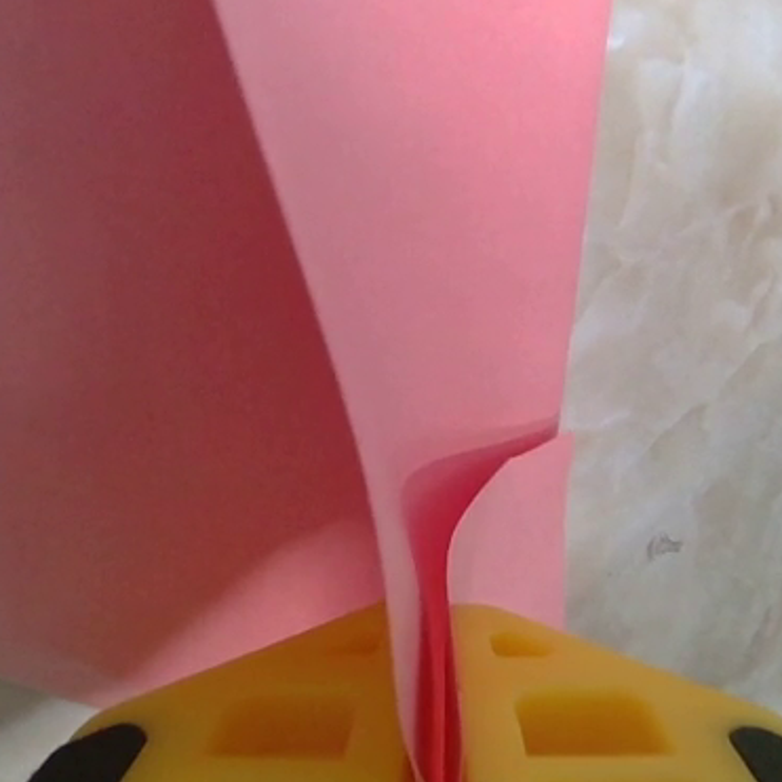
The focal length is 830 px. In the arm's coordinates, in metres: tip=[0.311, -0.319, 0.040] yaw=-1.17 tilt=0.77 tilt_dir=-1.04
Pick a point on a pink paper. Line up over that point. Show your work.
Pink paper: at (43, 245)
Where the gripper would land: (323, 556)
Gap right in the image ~ -0.028 m
Gap up in the image ~ 0.047 m
Image right, in the arm's axes = (cos(yaw), sin(yaw)) = (cos(-1.17), sin(-1.17)) = (0.390, -0.921)
Image up, in the arm's axes = (-sin(yaw), cos(yaw)) = (0.921, 0.390)
Move = gap right * image right + gap up * image up = -0.028 * (0.390, -0.921) + 0.047 * (0.921, 0.390) = (0.032, 0.044) m
Goal = tip + move = (0.311, -0.319) + (0.032, 0.044) = (0.343, -0.275) m
Length of the move = sqrt(0.032**2 + 0.044**2) = 0.054 m
Lined up already (within 0.02 m)? 0.054 >= 0.02, so no
